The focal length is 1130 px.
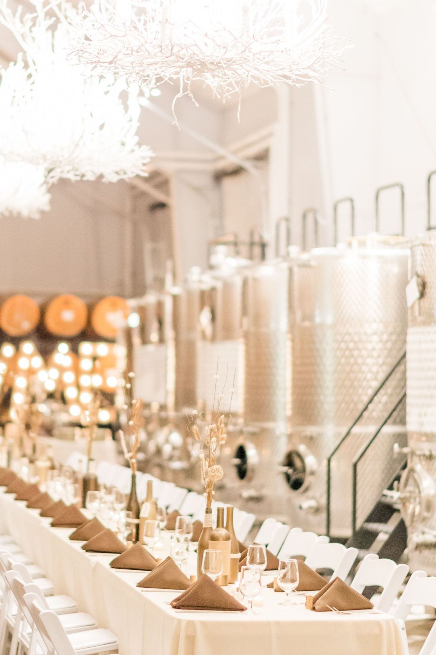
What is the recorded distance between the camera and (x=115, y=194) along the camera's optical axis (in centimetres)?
1933

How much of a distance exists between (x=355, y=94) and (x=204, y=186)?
4853 millimetres

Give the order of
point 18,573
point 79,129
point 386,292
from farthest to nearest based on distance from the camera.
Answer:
point 386,292, point 79,129, point 18,573

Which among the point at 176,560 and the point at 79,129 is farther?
the point at 79,129

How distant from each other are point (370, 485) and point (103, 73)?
4.90m

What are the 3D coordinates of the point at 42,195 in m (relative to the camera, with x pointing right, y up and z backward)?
(-1.41, 1.07, -9.02)

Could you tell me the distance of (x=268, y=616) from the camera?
3.68 metres

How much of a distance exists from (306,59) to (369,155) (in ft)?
22.9

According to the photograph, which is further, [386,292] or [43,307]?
[43,307]

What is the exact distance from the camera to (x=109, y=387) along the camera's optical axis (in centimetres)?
1709

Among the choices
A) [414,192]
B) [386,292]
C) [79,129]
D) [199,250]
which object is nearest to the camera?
[79,129]

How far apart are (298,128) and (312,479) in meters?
4.41

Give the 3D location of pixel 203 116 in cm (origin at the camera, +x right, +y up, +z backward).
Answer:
(-20, 286, -1526)

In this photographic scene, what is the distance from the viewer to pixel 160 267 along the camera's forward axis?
59.0 feet

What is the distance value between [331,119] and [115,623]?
755 cm

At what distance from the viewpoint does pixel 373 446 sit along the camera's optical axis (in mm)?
8764

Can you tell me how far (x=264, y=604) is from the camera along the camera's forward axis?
391 centimetres

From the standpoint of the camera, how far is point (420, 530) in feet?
25.0

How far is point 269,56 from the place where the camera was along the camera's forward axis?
4.31 metres

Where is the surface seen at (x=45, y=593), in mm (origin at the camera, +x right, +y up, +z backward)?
(-860, -1330, -5572)

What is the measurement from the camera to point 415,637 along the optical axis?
6772 millimetres

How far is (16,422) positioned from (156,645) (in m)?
5.52

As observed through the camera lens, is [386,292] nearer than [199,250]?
Yes
